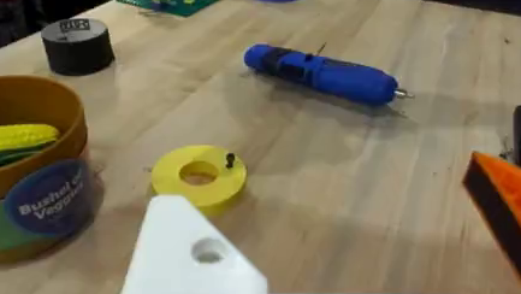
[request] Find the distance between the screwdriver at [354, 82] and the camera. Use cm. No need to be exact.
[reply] 53 cm
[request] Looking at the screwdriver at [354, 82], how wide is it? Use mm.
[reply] 43 mm
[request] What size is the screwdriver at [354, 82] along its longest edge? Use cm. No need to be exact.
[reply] 23 cm
